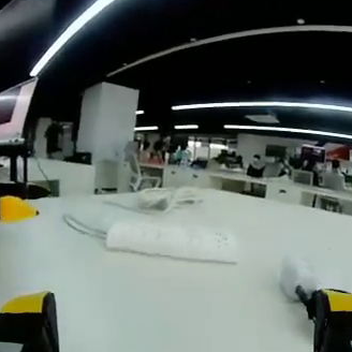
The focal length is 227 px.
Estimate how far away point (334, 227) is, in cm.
59.4
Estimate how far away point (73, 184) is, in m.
2.032
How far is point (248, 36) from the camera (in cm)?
247.4
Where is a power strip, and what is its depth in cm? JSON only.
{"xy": [172, 242], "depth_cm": 34.0}
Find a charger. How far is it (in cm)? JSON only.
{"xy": [300, 278], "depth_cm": 22.1}
